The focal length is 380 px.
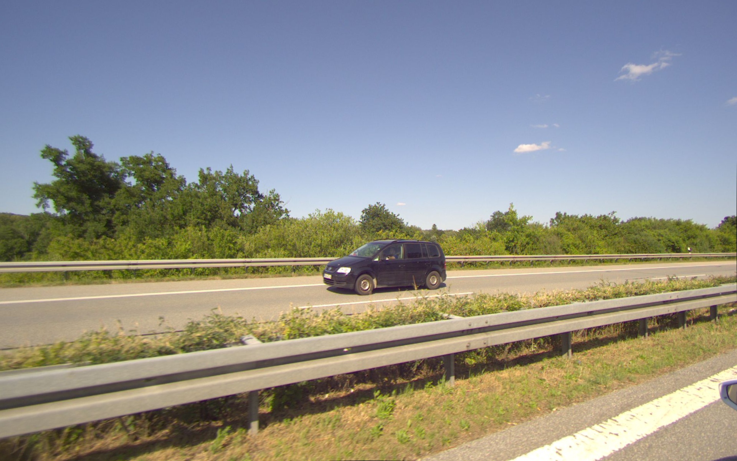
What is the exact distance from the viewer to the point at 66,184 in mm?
48681

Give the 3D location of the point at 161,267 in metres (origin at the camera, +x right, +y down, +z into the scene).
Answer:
(-9.12, 1.44, 16.43)

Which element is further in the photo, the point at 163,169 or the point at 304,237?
the point at 163,169

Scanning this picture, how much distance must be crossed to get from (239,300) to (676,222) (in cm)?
5247

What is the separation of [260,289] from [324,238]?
32.6 ft

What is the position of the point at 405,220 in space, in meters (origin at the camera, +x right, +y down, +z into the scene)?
(4.17, -1.47, 46.21)

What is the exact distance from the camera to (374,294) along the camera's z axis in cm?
1108

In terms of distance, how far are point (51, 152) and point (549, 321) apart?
197 feet

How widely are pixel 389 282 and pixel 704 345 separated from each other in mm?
9272

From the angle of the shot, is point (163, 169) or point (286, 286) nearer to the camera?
point (286, 286)

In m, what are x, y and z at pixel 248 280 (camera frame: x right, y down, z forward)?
(-4.33, 1.61, 13.36)

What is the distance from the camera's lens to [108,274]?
15.8 m

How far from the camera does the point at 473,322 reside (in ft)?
11.6

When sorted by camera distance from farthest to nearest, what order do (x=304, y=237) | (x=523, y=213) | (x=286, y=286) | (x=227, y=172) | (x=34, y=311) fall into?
(x=227, y=172), (x=523, y=213), (x=304, y=237), (x=286, y=286), (x=34, y=311)

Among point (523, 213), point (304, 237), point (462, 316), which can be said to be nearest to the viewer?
point (462, 316)

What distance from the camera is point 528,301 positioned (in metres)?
4.63

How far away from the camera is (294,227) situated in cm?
2116

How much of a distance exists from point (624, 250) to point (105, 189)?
63.8 metres

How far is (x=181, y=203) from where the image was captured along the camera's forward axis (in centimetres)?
4297

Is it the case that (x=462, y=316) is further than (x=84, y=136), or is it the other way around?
(x=84, y=136)

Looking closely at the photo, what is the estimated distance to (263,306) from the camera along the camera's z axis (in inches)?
356

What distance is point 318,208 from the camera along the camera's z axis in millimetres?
23047

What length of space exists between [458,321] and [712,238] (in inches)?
2353
